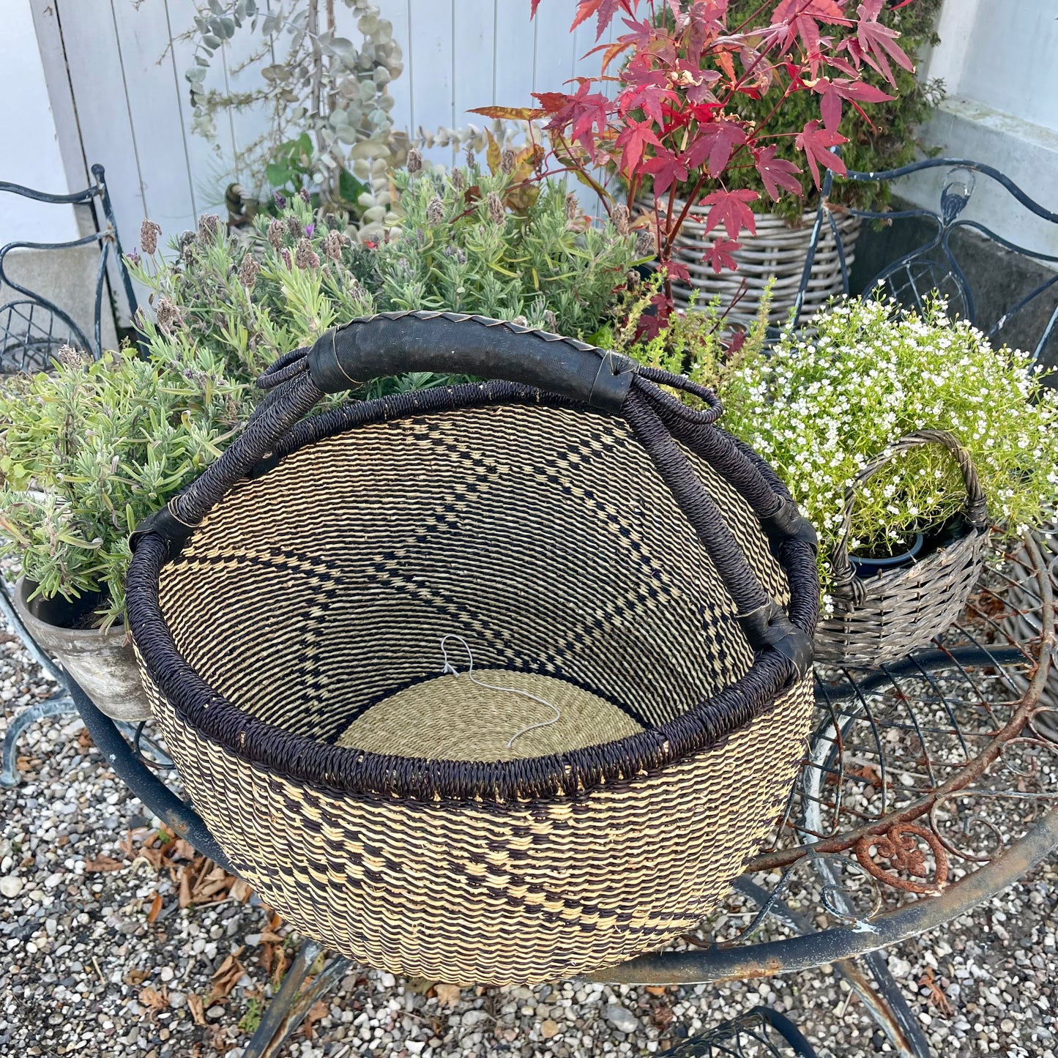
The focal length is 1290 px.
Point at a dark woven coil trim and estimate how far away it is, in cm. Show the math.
Pixel: (451, 772)
Edges: (133, 623), (810, 629)
Size in the image = √((810 - 133)² + (629 - 623)²) = 677 px
Real size ≈ 38.4 cm
Distance = focal length × real size / size in the image = 1290 × 38.4 / 677 = 73.2 cm
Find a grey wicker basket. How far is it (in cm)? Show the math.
Pixel: (907, 589)
Edges: (851, 665), (970, 459)
Size in the image = √((970 - 851)² + (665 - 459)²) = 238 px
Real size ≈ 17.2 cm
Distance = focal length × real size / size in the image = 1290 × 17.2 / 238 = 93.2 cm
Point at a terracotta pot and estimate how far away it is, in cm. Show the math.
Pixel: (87, 655)
Edges: (15, 587), (149, 714)
Size in the image = √((149 - 15)² + (714 - 587)²) = 185 px
Real size ≈ 13.3 cm
Distance = focal length × real size / size in the image = 1290 × 13.3 / 185 = 92.7 cm
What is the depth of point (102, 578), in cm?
93.2
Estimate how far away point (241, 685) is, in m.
1.020
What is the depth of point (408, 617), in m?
1.141
